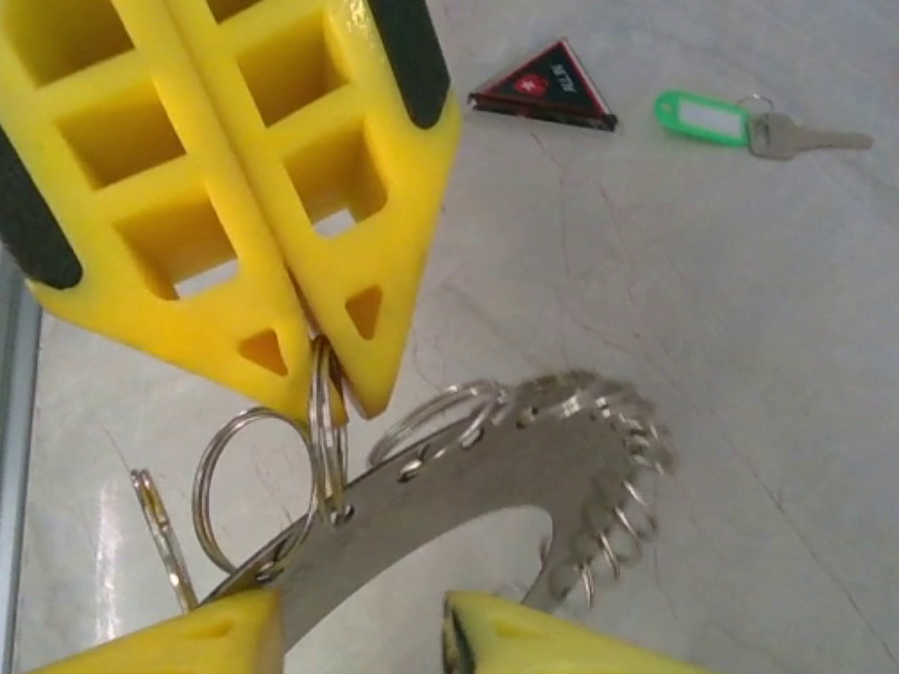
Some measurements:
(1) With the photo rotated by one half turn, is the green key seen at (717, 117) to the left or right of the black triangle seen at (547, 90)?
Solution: left
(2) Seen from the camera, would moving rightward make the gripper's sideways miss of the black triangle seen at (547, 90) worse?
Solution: no
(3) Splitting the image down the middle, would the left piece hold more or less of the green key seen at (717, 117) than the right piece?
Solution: less
